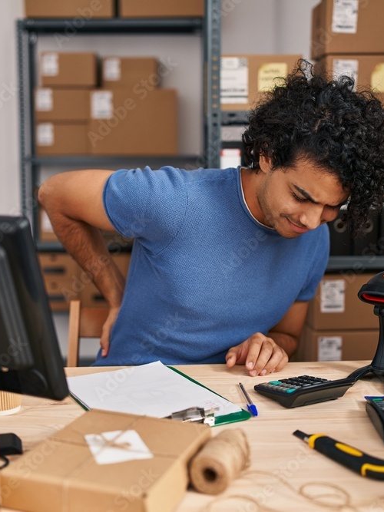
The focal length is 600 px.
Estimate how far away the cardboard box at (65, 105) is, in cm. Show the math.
Endpoints: (34, 104), (89, 106)
Real size ~ 26.0 cm
Apparent size = sqrt((89 - 34)**2 + (106 - 104)**2) = 55 px
Depth = focal length * real size / apparent size = 600 * 26.0 / 55 = 283.6 cm
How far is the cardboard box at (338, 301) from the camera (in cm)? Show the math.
Endpoints: (306, 321), (378, 321)
Real size ~ 25.8 cm
Apparent size = 378 - 306 = 72 px
Depth = focal length * real size / apparent size = 600 * 25.8 / 72 = 215.0 cm
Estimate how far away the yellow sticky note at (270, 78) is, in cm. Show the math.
Endpoints: (257, 75), (287, 75)
Real size ~ 10.2 cm
Apparent size = 287 - 257 = 30 px
Depth = focal length * real size / apparent size = 600 * 10.2 / 30 = 204.0 cm
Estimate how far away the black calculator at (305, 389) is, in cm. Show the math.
Endpoints: (264, 396), (356, 380)
Real size ~ 15.7 cm
Apparent size = sqrt((356 - 264)**2 + (396 - 380)**2) = 93 px
Depth = focal length * real size / apparent size = 600 * 15.7 / 93 = 101.3 cm
